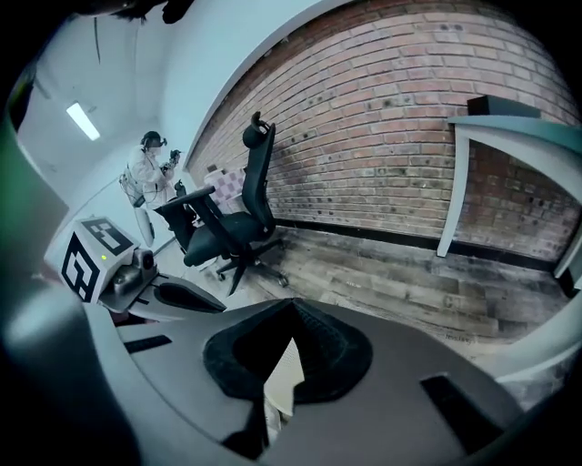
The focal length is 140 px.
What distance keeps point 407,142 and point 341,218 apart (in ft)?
2.165

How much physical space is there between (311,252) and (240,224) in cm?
56.5

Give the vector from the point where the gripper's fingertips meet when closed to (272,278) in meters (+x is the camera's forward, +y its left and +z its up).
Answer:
(0.851, 0.148, -0.292)

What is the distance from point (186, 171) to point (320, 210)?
144.71 inches

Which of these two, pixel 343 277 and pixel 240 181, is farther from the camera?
pixel 240 181

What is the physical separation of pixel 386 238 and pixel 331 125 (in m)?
0.798

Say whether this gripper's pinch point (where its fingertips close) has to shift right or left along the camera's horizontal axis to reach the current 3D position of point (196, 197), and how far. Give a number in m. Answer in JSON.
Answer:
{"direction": "left", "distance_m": 0.388}

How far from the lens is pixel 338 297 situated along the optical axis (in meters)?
0.687

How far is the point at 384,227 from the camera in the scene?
2.706 feet

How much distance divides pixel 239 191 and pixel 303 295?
3.722 ft

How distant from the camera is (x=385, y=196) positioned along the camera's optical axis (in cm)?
70.9

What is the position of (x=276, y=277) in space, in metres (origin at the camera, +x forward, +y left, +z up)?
(0.896, 0.113, -0.309)

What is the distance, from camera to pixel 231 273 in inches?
45.68

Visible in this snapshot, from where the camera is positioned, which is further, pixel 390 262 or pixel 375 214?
pixel 375 214

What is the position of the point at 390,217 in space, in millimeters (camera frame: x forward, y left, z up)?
(759, -610, 84)

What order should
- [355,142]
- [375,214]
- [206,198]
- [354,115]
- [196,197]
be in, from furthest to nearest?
[206,198], [375,214], [355,142], [354,115], [196,197]

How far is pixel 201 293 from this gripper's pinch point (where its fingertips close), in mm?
120

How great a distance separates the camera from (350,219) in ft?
3.179

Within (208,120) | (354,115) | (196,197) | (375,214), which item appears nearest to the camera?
(196,197)

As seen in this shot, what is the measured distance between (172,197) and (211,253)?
981 millimetres

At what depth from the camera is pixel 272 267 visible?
1.063m

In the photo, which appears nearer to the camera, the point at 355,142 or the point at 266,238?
the point at 355,142

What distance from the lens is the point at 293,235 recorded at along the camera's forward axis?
1.335 metres

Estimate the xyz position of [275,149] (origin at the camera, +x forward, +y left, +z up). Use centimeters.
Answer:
(99.2, 14.8, 64.9)

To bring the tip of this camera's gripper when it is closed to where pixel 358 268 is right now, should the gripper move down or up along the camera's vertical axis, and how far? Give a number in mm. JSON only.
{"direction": "down", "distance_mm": 174}

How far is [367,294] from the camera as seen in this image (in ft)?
2.085

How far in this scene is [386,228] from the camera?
816 mm
